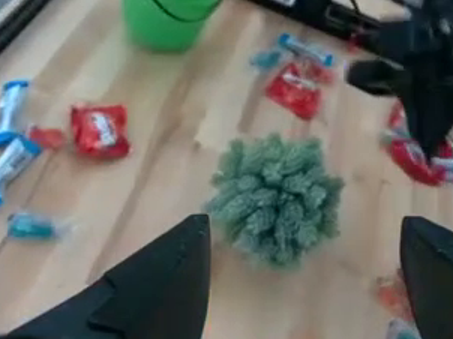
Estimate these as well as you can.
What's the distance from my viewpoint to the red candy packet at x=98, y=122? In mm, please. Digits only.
587
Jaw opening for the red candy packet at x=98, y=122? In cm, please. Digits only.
5.8
